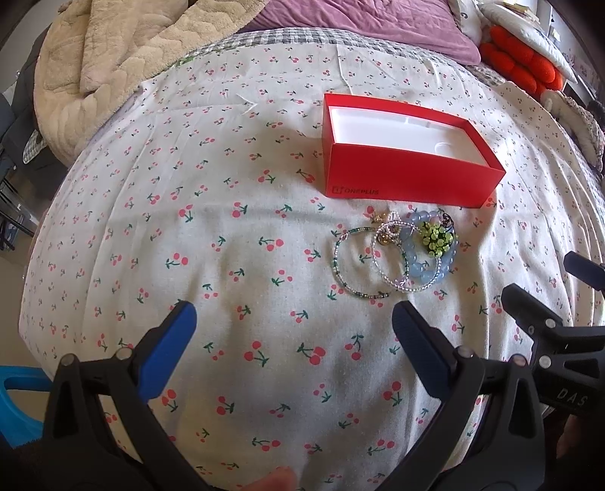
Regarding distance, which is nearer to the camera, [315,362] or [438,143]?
[315,362]

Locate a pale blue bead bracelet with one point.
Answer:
(420, 270)

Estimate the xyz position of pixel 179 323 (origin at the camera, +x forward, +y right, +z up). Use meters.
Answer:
(0.083, -0.046, -0.035)

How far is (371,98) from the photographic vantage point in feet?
0.647

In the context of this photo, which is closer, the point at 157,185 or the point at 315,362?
the point at 315,362

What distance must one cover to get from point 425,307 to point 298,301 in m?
0.098

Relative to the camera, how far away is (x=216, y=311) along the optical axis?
0.503 feet

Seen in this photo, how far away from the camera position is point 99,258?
18.2 centimetres

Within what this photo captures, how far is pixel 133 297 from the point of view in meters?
0.159

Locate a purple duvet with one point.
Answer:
[359,19]

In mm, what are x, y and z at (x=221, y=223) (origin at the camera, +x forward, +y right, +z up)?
(185, -58, 12)

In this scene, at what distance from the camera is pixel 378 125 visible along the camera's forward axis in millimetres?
202

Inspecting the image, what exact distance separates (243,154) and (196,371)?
19.8cm

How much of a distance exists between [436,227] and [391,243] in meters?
0.046

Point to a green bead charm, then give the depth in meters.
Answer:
[436,237], 0.167 meters

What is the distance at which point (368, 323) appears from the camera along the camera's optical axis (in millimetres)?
149

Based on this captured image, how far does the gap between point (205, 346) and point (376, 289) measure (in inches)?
5.08

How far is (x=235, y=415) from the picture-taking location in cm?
11.6

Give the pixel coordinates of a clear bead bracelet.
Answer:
[382,270]

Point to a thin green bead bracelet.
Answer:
[341, 278]

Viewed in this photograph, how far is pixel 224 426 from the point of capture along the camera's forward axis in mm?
112

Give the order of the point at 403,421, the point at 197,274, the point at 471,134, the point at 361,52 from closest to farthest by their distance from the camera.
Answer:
1. the point at 403,421
2. the point at 197,274
3. the point at 471,134
4. the point at 361,52

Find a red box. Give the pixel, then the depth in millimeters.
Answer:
(408, 177), 173 millimeters
